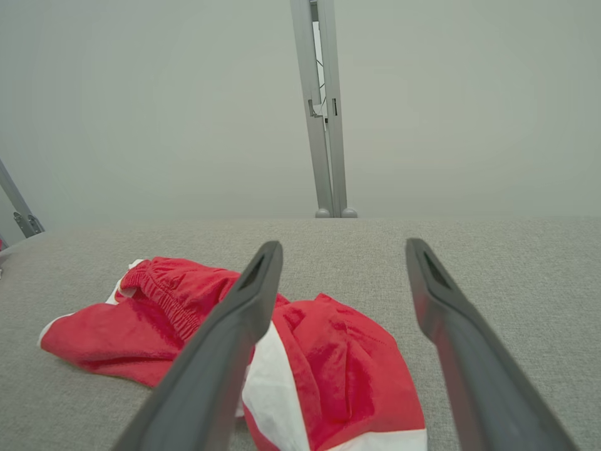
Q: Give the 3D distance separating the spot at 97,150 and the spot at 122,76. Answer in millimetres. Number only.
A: 232
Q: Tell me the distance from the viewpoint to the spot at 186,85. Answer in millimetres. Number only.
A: 718
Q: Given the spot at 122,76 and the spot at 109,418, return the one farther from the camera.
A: spot at 122,76
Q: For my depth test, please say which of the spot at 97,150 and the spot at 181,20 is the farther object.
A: spot at 97,150
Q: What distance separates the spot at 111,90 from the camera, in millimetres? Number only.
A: 772
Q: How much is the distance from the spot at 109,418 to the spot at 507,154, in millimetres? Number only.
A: 741
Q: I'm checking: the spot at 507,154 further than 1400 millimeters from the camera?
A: No
